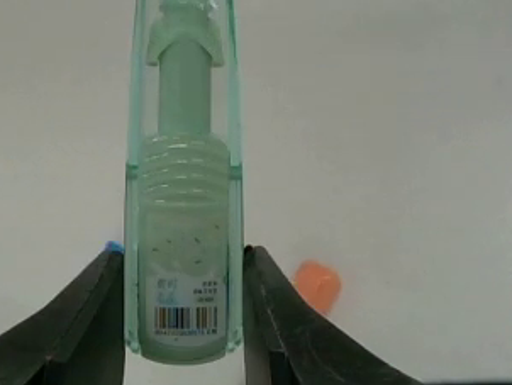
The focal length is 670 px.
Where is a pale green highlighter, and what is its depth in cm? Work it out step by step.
Position in the image: (182, 202)
Edges: (127, 161), (241, 161)
Size in the image = 241 − 127 = 114 px
True size ≈ 2.5 cm
Depth = focal length × true size / size in the image = 670 × 2.5 / 114 = 14.7 cm
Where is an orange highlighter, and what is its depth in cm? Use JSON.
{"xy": [317, 282], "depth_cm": 33.1}
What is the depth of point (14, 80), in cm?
53.4
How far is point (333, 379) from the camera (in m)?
0.078
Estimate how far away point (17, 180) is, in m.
0.490
